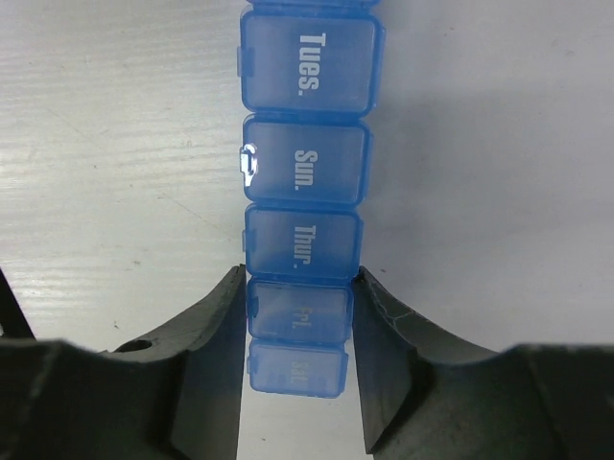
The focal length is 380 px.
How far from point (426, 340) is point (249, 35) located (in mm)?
90

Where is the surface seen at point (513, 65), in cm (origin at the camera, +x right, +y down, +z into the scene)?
(6.8, -5.5, 12.3)

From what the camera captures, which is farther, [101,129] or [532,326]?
[532,326]

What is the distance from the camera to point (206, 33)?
0.399 ft

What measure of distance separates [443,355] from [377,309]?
0.034m

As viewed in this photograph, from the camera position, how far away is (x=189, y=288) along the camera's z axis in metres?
0.167

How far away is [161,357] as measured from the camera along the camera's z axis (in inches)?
2.36

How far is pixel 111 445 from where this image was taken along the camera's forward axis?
0.047 metres

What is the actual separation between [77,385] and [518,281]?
0.544 feet

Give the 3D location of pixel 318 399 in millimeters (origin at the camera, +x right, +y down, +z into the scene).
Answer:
(6, 88, 195)

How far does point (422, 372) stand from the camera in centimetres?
5.9

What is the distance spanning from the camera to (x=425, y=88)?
12.7cm

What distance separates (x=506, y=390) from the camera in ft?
0.134

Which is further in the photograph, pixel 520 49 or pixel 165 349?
pixel 520 49

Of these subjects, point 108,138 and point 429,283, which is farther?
point 429,283

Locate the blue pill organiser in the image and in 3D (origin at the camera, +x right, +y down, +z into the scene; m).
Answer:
(302,172), at (-0.001, -0.018, 0.116)

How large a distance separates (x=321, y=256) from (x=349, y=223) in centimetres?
1.5

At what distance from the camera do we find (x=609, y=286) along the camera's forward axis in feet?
0.521
